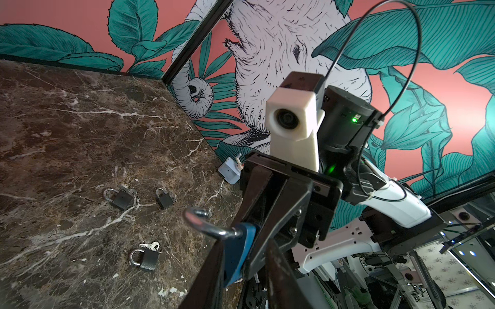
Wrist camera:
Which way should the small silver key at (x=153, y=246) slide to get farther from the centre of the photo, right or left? left
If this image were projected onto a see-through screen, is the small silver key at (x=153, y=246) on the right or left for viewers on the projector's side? left
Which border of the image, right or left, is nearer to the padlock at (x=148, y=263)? left
